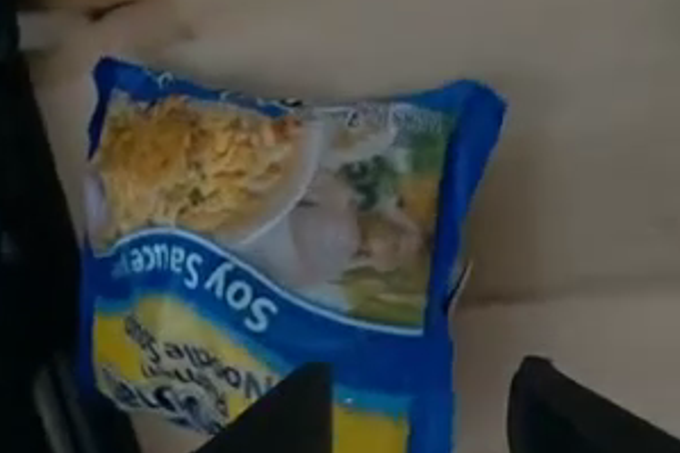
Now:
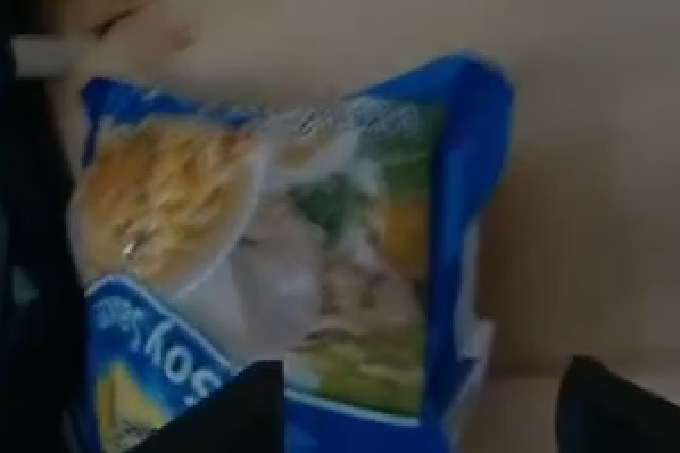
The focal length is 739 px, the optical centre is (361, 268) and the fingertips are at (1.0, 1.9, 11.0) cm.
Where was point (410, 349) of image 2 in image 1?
[418, 281]
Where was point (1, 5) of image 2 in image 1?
out of view
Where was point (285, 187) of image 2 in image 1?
[338, 165]
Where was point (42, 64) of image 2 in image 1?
[36, 39]
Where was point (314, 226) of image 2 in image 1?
[357, 193]
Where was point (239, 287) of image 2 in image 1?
[294, 237]
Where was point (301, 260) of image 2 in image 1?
[344, 218]
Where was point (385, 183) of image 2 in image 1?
[412, 165]
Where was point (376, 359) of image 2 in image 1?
[394, 289]
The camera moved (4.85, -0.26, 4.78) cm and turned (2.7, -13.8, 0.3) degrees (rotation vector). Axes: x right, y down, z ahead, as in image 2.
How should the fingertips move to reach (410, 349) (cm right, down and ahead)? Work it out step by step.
Match in image 1: (418, 281)
Lens distortion: small
With the camera's turn undone = (418, 281) rotated by (-2.7, 13.8, -0.3) degrees = (605, 317)
Parallax in x = 605 - 410 = 195 px
Pixels from centre = 605 - 361 = 244 px
Depth = (focal length * move right - pixels from centre * move ahead) / parallax = (739 * 4.85 - 244 * 4.78) / 195 = (3584.15 - 1166.32) / 195 = 2417.83 / 195 = 12.4 cm
Right of the camera = (x - centre x) * depth / focal length = (410 - 361) * 12.4 / 739 = 0.8 cm
Down from the camera = (y - centre y) * depth / focal length = (349 - 268) * 12.4 / 739 = 1.4 cm
Offset = (right, down, depth) - fingertips = (0.8, 1.4, 12.4) - (1.0, 1.9, 11.0) = (-0.2, -0.5, 1.4) cm
Would the fingertips close on that exact spot? no
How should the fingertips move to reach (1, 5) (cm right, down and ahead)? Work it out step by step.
Match in image 1: out of view, so can't triangulate
Depth by eye ≈ 21.7 cm
Right of the camera ≈ -10.7 cm
Down from the camera ≈ -7.8 cm
Offset = (right, down, depth) - fingertips = (-10.7, -7.8, 21.7) - (1.0, 1.9, 11.0) = (-11.7, -9.7, 10.7) cm
Would the fingertips close on that exact spot? no
